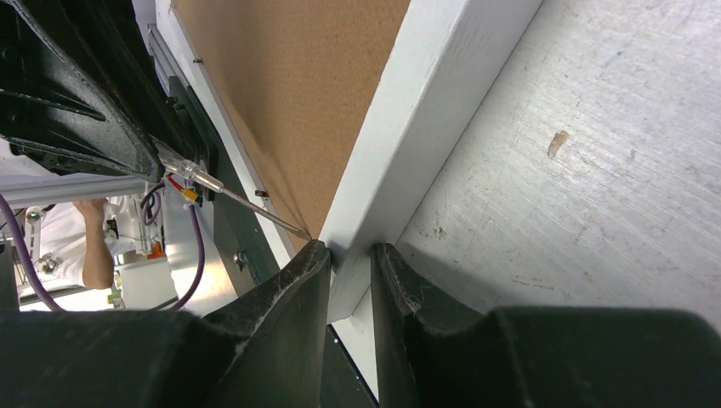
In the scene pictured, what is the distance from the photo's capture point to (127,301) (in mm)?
2471

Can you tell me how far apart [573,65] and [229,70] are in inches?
8.36

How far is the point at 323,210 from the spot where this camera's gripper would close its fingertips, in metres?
0.031

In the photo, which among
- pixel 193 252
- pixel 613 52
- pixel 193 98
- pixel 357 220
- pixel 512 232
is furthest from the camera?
pixel 193 252

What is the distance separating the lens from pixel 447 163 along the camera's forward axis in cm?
12.3

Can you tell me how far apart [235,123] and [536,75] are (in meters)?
0.205

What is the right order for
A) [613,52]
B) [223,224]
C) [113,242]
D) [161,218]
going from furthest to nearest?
[113,242] → [161,218] → [223,224] → [613,52]

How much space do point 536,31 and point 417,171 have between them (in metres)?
0.050

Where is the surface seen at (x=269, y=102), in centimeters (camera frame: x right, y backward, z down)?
(-4.8, -20.1, -5.5)

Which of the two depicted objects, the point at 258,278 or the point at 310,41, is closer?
the point at 310,41

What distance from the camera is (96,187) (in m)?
0.593

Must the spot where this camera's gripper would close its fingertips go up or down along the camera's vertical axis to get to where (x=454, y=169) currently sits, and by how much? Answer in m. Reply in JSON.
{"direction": "up", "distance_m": 0.029}

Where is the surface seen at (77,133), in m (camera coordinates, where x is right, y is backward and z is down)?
(-0.135, -0.176, -0.034)

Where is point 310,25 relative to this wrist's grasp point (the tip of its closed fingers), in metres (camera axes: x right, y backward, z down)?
(-0.017, -0.005, -0.093)

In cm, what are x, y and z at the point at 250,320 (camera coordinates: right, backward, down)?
(-2.0, -7.0, 2.2)

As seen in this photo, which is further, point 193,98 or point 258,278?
point 193,98

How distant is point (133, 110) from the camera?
18.4 cm

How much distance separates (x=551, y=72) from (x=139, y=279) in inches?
118.02

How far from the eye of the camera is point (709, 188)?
7.0 centimetres

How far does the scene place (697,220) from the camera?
0.072m

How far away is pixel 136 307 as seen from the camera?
2.470 m

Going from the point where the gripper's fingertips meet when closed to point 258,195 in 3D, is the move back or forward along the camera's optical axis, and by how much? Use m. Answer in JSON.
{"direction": "forward", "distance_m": 0.076}

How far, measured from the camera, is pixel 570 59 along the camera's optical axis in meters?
0.087

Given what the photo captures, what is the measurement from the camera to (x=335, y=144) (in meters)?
0.155

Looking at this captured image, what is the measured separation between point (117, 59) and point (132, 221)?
1.327m

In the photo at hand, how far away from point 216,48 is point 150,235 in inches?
48.89
